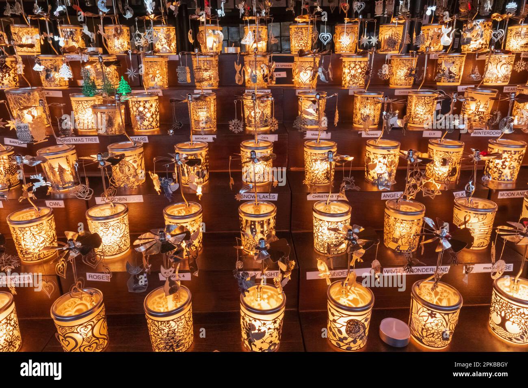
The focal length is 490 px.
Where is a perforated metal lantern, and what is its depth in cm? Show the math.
Pixel: (434, 313)
Opposite edges: (432, 349), (434, 282)
Apparent span = √((434 − 432)² + (349 − 282)²) = 67 px
True span ≈ 8.1 cm
Distance = focal length × true span ÷ apparent span = 490 × 8.1 ÷ 67 = 59.2 cm
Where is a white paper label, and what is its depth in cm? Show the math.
Pixel: (487, 268)
Opposite edges: (462, 269), (512, 267)
Apparent span = √((512 − 462)² + (269 − 267)²) = 50 px
True span ≈ 6.8 cm
Distance = focal length × true span ÷ apparent span = 490 × 6.8 ÷ 50 = 66.6 cm
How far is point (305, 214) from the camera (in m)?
0.741
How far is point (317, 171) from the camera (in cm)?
73.2
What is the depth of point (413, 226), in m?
0.660
